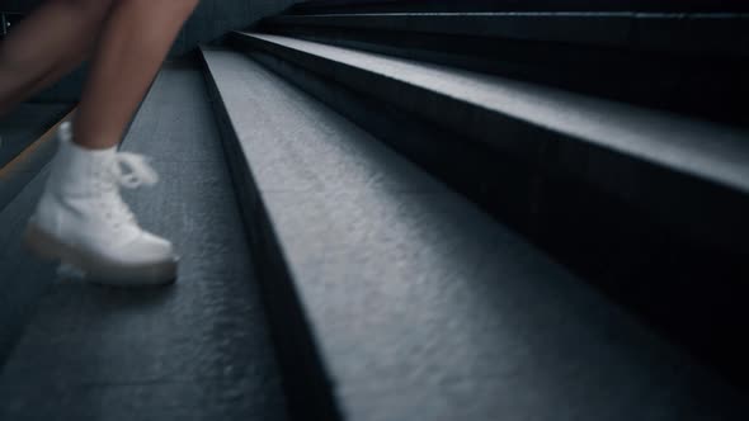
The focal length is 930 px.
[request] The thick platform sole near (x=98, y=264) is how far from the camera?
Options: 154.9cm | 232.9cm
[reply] 154.9cm
